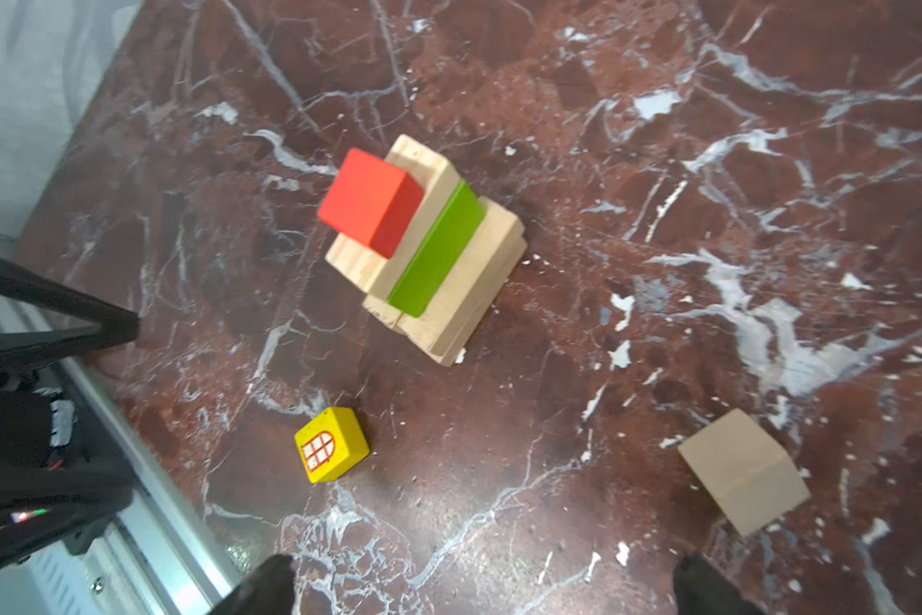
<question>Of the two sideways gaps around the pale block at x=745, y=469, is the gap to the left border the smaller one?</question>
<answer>No.</answer>
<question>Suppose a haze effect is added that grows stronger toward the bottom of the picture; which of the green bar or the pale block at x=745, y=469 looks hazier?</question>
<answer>The pale block.</answer>
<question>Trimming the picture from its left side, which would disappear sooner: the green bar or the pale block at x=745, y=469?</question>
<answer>The green bar.</answer>
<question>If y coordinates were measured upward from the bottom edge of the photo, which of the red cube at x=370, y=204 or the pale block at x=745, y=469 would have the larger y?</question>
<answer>The red cube.</answer>
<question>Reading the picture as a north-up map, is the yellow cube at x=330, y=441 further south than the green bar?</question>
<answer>Yes.</answer>
